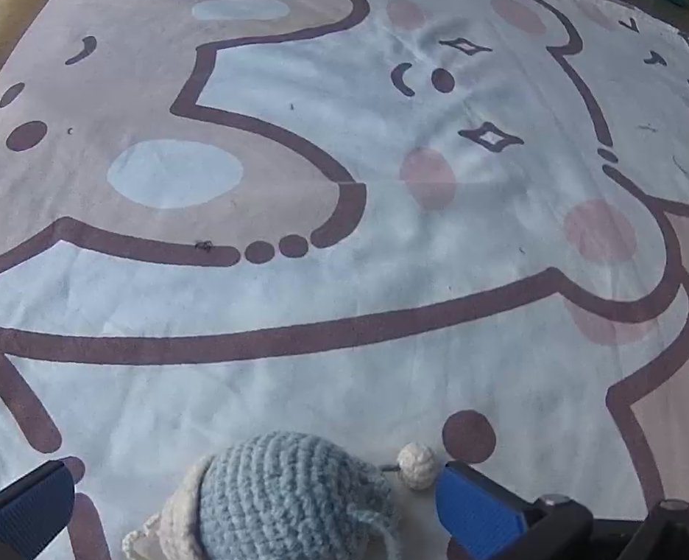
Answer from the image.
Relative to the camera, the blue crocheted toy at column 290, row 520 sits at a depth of 4.8 inches.
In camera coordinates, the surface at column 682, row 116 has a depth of 14.3 inches.
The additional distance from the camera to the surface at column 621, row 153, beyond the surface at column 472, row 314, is 3.5 inches.
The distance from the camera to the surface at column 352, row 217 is 9.5 inches.
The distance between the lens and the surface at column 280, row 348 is 7.9 inches.
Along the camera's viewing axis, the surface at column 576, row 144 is 11.9 inches out.
